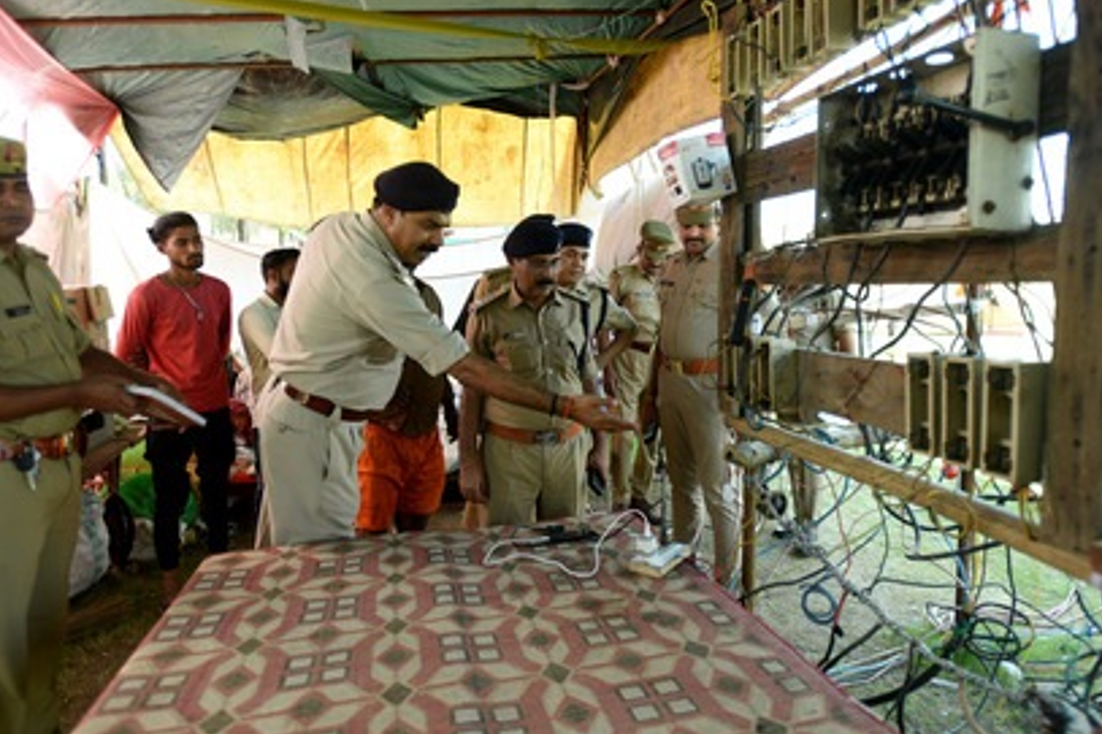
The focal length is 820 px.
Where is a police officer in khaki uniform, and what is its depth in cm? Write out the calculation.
Position in the image: (694, 391)
Edge pixels: (686, 204), (721, 583)
Span in pixels = sqrt((721 - 686)**2 + (583 - 204)**2) = 381 px
True span ~ 160.1 cm
Distance = focal length * true span / span in pixels = 820 * 160.1 / 381 = 344.6 cm
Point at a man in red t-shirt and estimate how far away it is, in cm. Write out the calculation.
Position in the image: (196, 367)
Edge pixels: (177, 212), (177, 594)
Span in pixels = 594 - 212 = 382 px
True span ~ 146.7 cm
Distance = focal length * true span / span in pixels = 820 * 146.7 / 382 = 314.9 cm
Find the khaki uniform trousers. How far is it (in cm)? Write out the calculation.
Position in the image: (699, 467)
Edge pixels: (678, 372), (724, 583)
Span in pixels = sqrt((724 - 678)**2 + (583 - 372)**2) = 216 px
True span ~ 90.0 cm
Distance = focal length * true span / span in pixels = 820 * 90.0 / 216 = 341.7 cm
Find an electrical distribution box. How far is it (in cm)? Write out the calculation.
Position in the image: (935, 144)
Edge pixels: (819, 204), (1038, 90)
Span in pixels = sqrt((1038 - 819)**2 + (204 - 90)**2) = 247 px
True span ~ 45.9 cm
Distance = focal length * true span / span in pixels = 820 * 45.9 / 247 = 152.4 cm
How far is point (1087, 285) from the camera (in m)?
1.276
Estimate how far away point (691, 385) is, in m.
3.428
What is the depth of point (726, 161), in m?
2.167
